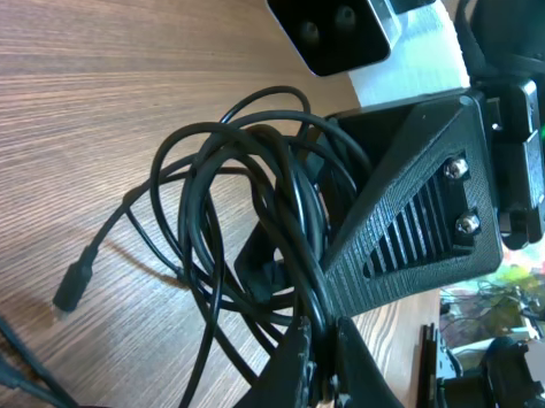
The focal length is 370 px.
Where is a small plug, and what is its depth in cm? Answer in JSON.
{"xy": [78, 275], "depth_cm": 20.6}
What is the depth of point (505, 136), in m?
0.135
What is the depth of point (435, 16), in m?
0.139
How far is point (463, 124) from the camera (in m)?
0.119
